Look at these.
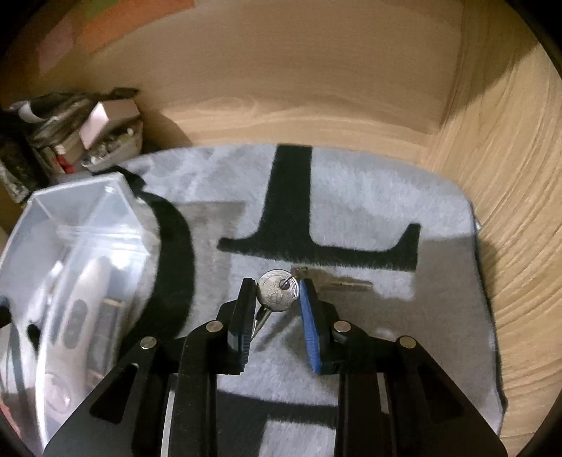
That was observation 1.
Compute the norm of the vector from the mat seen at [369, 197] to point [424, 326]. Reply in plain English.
A string stretched from the mat seen at [369, 197] to point [424, 326] would measure 5.0 in.
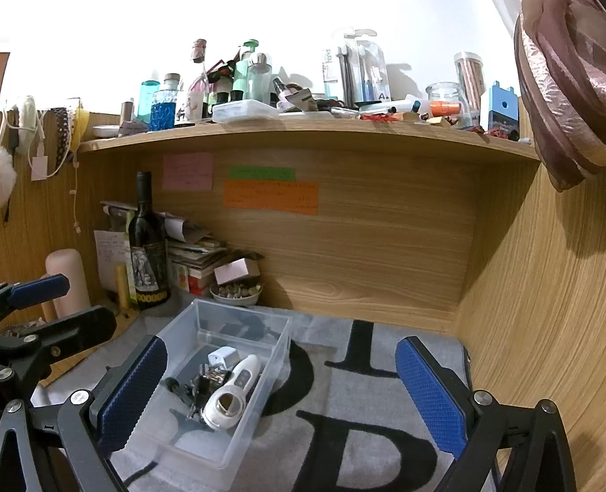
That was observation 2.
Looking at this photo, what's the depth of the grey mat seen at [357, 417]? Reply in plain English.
The estimated depth of the grey mat seen at [357, 417] from the camera is 11.6 in.
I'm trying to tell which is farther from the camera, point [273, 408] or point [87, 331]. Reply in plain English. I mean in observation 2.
Of the two, point [273, 408] and point [87, 331], the farther is point [273, 408].
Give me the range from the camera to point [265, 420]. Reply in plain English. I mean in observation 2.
The camera depth at point [265, 420] is 11.2 in.
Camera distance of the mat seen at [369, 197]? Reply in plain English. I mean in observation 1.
The camera sees the mat seen at [369, 197] at a depth of 7.6 in.
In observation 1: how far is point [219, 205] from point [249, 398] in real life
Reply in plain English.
In the real scene, point [249, 398] and point [219, 205] are separated by 6.4 in, point to point.
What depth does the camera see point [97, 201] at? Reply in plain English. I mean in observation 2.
The camera depth at point [97, 201] is 19.1 in.
